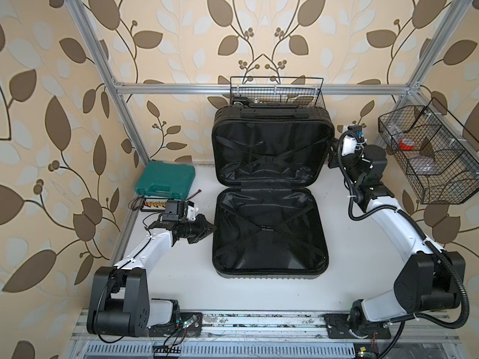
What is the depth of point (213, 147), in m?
0.82
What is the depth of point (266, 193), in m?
1.01
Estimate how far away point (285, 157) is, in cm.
87.7
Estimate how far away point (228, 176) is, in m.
1.01
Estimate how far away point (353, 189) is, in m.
0.65
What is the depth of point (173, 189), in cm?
106.1
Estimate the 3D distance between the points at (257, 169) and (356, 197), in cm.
49.5
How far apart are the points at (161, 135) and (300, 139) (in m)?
0.68
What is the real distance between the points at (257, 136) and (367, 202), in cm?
45.5
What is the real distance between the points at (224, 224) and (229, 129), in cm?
39.7
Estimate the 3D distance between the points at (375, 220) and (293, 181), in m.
0.47
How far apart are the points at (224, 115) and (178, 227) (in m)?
0.38
